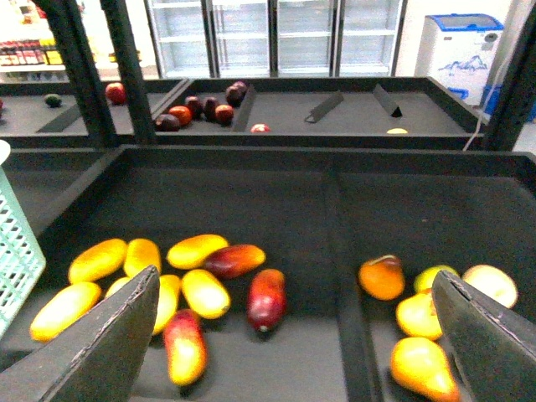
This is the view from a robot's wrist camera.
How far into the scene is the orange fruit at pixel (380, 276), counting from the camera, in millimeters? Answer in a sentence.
The camera is separated from the orange fruit at pixel (380, 276) by 582mm.

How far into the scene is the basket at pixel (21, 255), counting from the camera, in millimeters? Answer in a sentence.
The camera is separated from the basket at pixel (21, 255) by 455mm.

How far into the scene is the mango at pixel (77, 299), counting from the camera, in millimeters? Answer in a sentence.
The camera is separated from the mango at pixel (77, 299) by 542mm.

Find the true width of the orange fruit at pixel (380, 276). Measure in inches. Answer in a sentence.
A gripper closing on the orange fruit at pixel (380, 276) needs an opening of about 3.1in.

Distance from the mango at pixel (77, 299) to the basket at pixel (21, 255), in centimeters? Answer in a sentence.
distance from the basket at pixel (21, 255) to the mango at pixel (77, 299) is roughly 12.6cm

